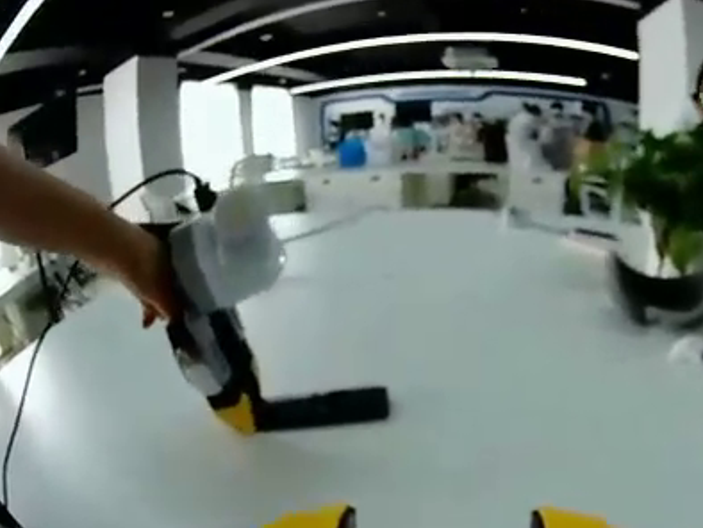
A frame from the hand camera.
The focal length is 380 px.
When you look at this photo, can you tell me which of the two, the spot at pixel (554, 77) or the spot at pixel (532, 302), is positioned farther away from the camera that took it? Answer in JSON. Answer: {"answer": "spot at pixel (554, 77)"}
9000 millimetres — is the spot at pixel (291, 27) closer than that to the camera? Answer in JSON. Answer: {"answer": true}
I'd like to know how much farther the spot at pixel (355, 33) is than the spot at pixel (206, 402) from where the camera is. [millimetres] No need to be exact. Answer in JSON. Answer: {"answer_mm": 4288}
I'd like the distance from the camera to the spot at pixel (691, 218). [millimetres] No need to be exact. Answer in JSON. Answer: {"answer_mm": 348}
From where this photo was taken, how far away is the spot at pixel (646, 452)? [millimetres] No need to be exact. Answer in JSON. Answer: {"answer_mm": 203}
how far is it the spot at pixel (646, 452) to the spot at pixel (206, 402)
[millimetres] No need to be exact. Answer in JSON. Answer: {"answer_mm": 425}
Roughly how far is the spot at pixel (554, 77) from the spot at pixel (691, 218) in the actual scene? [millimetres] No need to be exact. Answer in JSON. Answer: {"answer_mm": 5952}
